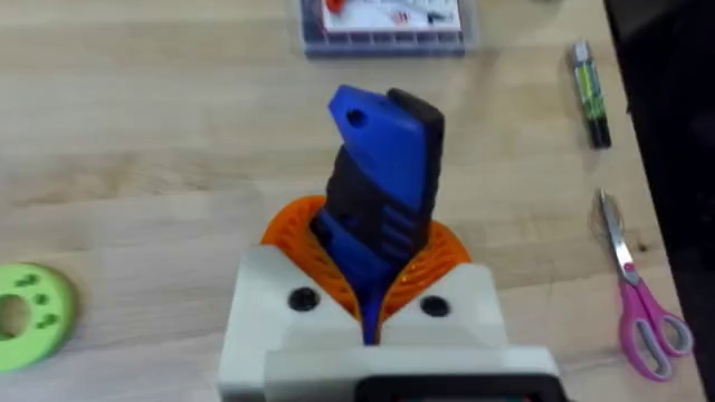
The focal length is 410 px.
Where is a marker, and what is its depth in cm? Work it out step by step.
Position in the image: (591, 94)
Edge pixels: (576, 42), (603, 147)
Size in pixels = √((603 - 576)² + (147 - 42)²) = 108 px
Actual size ≈ 13.4 cm
Depth = focal length · actual size / size in pixels = 410 · 13.4 / 108 = 50.9 cm
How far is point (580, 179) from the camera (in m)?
0.472
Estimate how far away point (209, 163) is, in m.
0.408
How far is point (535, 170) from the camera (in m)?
0.465
